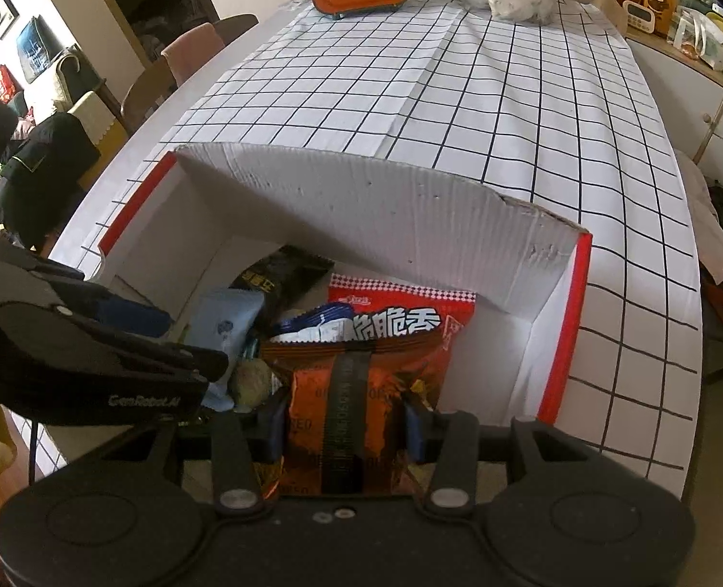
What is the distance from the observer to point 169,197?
23.9 cm

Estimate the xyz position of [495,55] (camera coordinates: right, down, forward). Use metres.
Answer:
(0.199, -0.352, 0.415)

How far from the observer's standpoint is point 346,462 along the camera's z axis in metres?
0.098

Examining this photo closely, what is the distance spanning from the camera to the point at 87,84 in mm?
1291

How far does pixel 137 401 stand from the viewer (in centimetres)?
9.5

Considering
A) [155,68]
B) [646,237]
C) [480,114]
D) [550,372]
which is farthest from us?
[155,68]

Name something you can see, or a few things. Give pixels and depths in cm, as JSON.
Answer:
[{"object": "orange foil packet", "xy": [349, 418], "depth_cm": 10.5}]

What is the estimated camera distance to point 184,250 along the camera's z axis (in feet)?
0.890

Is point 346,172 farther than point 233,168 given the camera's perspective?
No

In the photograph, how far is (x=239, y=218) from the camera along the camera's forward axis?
285 millimetres

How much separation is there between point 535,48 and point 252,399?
2.006 ft

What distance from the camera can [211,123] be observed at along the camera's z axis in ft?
1.415

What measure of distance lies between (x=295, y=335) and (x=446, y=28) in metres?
0.572

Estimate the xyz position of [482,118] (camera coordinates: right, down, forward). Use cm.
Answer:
(13.3, -19.3, 34.4)

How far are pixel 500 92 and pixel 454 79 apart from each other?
6.3 cm

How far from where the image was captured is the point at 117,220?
204 mm

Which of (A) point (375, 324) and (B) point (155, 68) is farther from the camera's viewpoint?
(B) point (155, 68)

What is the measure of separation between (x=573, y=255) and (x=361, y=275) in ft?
0.517
